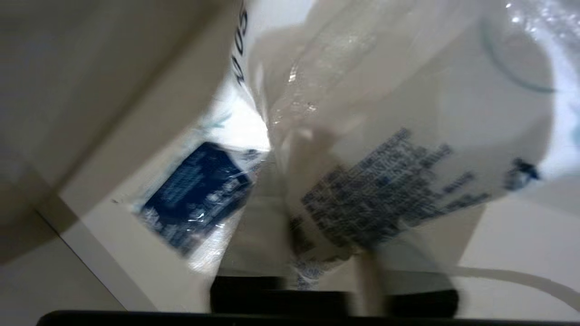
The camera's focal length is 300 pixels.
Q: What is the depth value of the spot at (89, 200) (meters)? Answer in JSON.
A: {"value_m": 0.258}
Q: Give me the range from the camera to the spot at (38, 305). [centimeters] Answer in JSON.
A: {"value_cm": 28.4}
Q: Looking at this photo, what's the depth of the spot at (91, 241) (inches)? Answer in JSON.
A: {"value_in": 11.3}
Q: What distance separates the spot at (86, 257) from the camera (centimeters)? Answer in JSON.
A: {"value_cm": 30.4}
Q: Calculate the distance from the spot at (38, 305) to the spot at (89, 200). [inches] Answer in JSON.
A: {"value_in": 5.0}
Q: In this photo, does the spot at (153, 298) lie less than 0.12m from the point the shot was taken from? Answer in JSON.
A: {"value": false}
